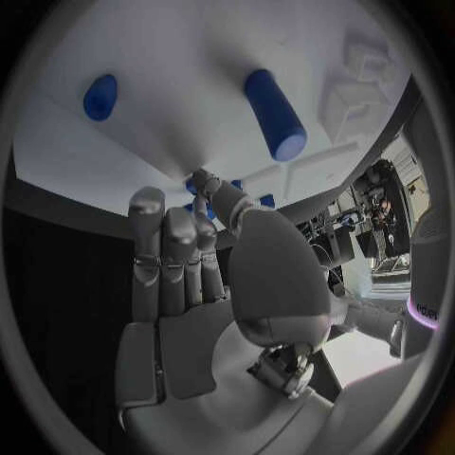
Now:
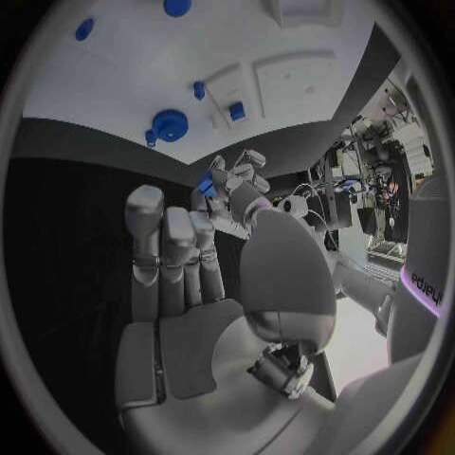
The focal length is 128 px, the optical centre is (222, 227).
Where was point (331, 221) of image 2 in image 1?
[334, 259]
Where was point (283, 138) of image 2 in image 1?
[296, 206]
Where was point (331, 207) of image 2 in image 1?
[332, 244]
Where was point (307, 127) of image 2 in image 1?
[318, 195]
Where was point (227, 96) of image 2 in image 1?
[261, 189]
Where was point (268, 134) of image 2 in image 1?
[284, 206]
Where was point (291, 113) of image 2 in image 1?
[309, 191]
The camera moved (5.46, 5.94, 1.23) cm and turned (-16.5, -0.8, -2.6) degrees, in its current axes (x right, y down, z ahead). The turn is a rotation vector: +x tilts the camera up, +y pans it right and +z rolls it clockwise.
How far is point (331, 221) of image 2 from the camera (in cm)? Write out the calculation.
In image 1: (334, 259)
Lens distortion: too large to triangulate
Estimated depth ≈ 91.4 cm
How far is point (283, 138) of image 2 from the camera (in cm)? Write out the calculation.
In image 1: (296, 206)
Lens distortion: too large to triangulate
Estimated depth ≈ 28.1 cm
